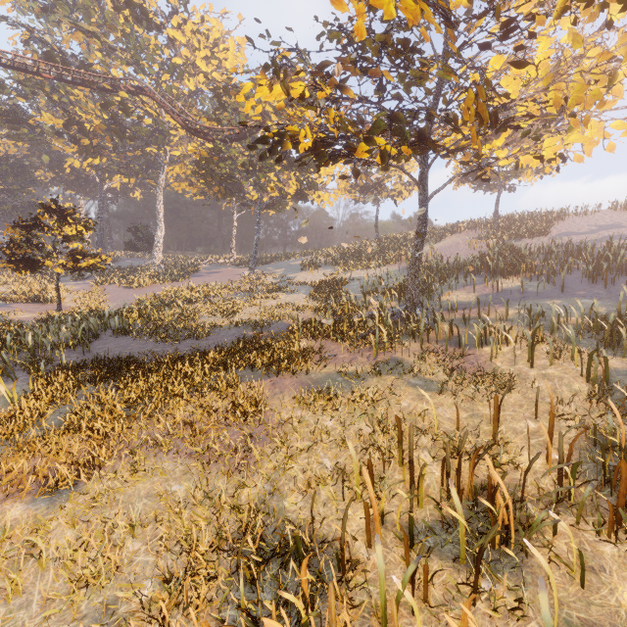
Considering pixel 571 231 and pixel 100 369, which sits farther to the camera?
pixel 571 231

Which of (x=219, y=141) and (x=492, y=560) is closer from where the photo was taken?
(x=492, y=560)

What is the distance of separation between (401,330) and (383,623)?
9769mm

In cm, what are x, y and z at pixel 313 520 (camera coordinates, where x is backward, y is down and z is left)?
(-480, 317, -1)

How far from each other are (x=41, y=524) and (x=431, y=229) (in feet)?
133

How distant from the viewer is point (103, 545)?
464 centimetres

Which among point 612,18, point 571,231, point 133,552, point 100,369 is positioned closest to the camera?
point 133,552

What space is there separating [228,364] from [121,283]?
29035 millimetres

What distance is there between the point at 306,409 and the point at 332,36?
864cm

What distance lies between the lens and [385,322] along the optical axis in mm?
11984

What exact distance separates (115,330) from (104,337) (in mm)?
1156

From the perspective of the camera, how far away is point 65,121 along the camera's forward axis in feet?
115

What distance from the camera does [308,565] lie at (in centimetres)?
395

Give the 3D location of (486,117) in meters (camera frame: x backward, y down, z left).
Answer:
(-6.25, -3.91, -3.45)

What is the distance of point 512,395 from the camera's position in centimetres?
752

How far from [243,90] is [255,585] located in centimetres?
1138

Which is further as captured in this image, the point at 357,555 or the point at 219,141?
the point at 219,141

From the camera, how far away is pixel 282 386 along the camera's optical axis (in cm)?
908

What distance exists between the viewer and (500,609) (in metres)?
3.48

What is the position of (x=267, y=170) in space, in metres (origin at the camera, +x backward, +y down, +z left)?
(-28.73, -13.07, 4.18)

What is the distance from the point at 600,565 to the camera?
380 centimetres

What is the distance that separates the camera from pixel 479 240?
29391 mm

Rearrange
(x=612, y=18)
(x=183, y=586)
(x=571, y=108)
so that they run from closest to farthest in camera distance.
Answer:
(x=183, y=586), (x=571, y=108), (x=612, y=18)
